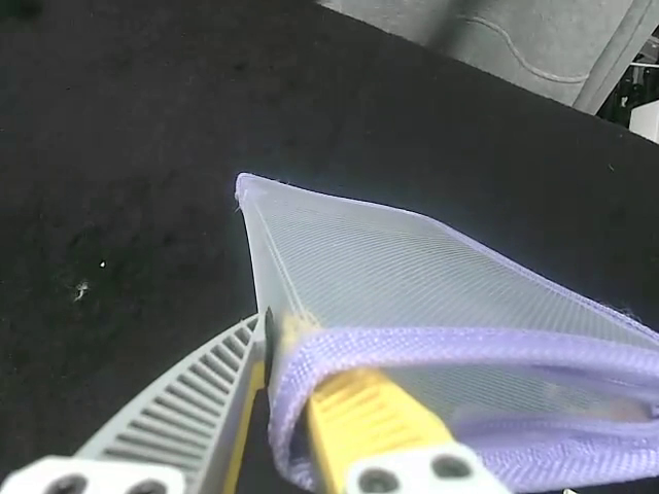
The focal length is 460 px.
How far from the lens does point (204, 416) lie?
89mm

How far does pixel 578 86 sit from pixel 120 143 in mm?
441

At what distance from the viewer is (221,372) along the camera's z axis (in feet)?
0.332

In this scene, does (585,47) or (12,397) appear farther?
(585,47)

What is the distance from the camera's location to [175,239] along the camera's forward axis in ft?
1.055

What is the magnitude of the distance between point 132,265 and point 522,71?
42.2 cm

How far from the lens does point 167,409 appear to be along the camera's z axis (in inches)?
3.49

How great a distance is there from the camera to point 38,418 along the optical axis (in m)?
0.255

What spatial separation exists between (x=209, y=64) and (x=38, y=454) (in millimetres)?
309

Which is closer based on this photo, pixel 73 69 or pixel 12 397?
pixel 12 397

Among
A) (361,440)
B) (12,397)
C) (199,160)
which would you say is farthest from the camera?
(199,160)

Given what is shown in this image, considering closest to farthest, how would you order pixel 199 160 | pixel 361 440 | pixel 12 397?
1. pixel 361 440
2. pixel 12 397
3. pixel 199 160

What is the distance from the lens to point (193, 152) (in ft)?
1.162

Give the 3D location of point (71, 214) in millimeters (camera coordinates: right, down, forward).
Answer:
(-174, -23, 316)

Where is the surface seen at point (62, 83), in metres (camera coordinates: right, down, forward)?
(-0.206, -0.127, 0.359)

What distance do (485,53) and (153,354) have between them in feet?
1.390

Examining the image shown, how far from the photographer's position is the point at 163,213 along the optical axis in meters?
0.328

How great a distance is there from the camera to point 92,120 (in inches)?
13.79

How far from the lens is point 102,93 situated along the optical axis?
36.3 cm

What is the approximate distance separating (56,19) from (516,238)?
1.364ft

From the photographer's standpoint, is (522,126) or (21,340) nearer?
(21,340)

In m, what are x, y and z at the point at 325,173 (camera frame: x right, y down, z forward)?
(-0.003, -0.059, 0.368)

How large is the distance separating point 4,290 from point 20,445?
93 millimetres
